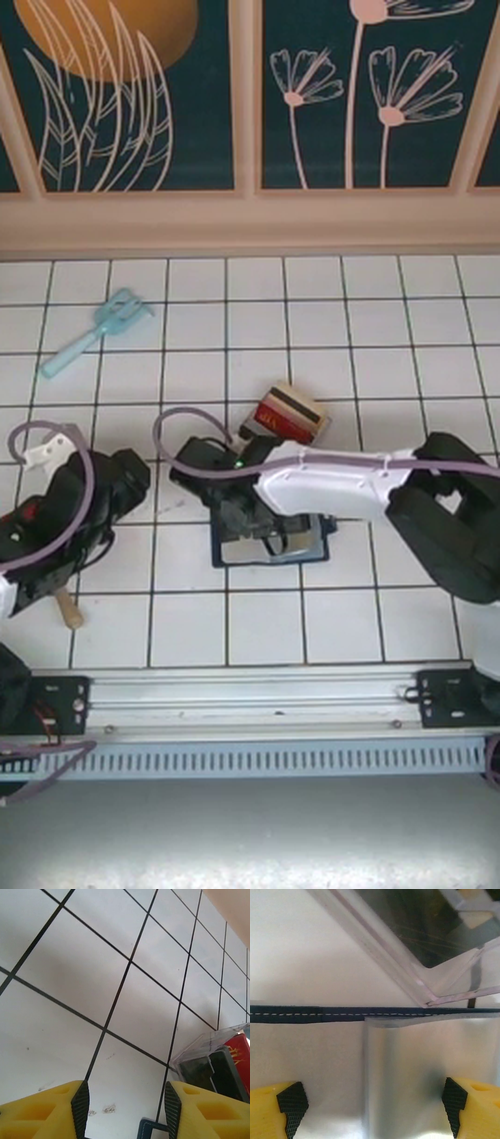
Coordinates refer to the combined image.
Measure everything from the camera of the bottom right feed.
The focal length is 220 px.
<question>What's the vertical misalignment between the gripper heading and the card holder at pixel [273, 1012], seen in the wrist cam (cm)? Tell me briefly.</question>
<answer>Should be 3.3 centimetres up.</answer>
<question>Which way is the card holder at pixel [273, 1012], left or right of the gripper jaws? Answer in a sentence.</question>
<answer>I'd say left.</answer>
<question>What is the remaining forward travel for the fingers to reach the card holder at pixel [273, 1012] (cm)? Tell me briefly.</question>
<answer>Looks like 0.8 centimetres.</answer>
